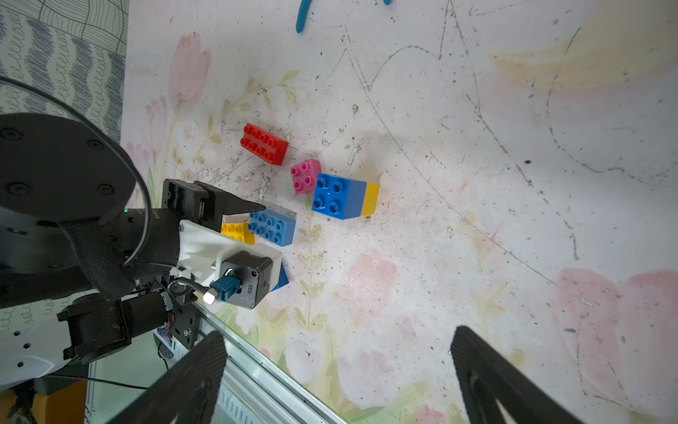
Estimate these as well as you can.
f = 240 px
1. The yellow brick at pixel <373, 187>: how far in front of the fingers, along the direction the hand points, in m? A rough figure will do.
Close to 0.16 m.
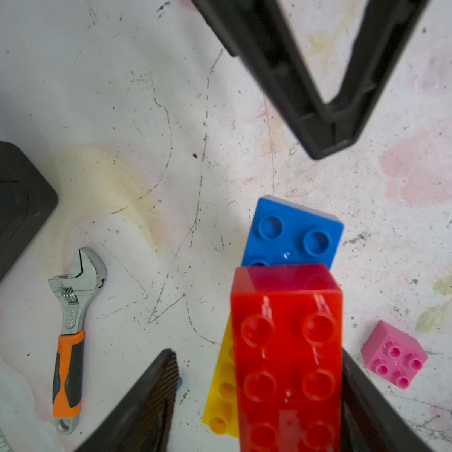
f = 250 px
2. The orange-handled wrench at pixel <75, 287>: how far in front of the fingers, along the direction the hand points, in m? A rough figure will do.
Close to 0.12 m.
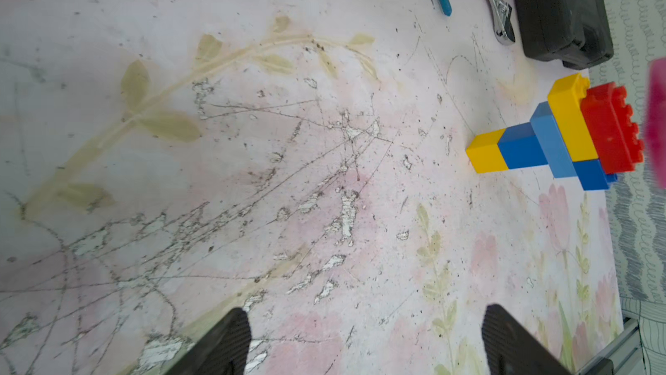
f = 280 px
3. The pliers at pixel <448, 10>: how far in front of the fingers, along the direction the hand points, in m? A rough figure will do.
Close to 0.30 m.
